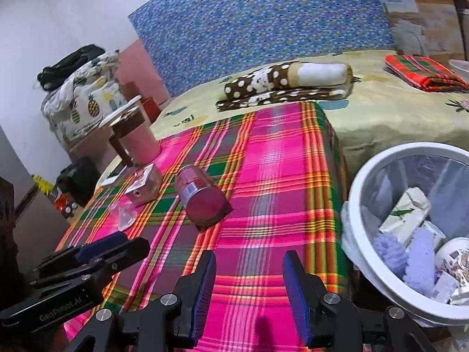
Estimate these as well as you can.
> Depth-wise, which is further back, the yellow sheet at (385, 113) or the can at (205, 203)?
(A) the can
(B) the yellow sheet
B
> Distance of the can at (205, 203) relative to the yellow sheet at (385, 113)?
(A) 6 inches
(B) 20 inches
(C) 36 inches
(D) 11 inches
B
